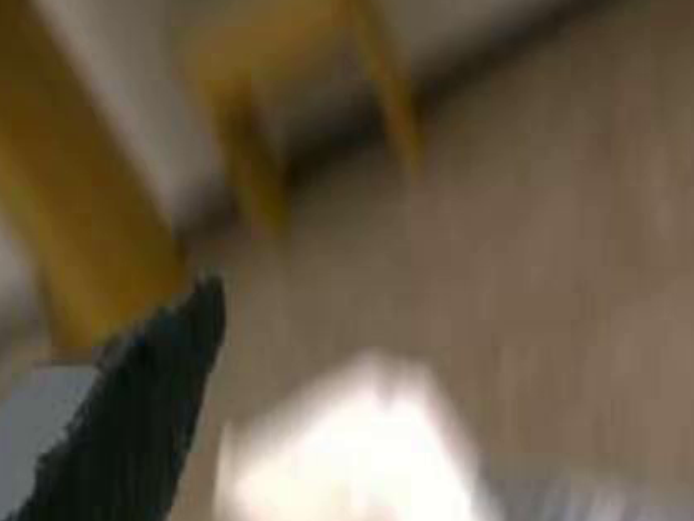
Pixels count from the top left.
Find the depth of the point at [639, 24]. (in metres)
1.71 meters.

Camera-to-point at [30, 222] range? (in metres)
1.61 meters.

How far are the point at [30, 222] and the point at [463, 223] from each other? (in metres)
0.80 meters.

Can you tell how much farther the camera is from the point at [463, 223] than from the point at [664, 453]? (in metres)
0.63 meters.

Camera distance of the point at [656, 448]? (in metres)
0.97 meters.

depth check: the point at [601, 305] beyond the point at [9, 288]? (Y/N)
N.

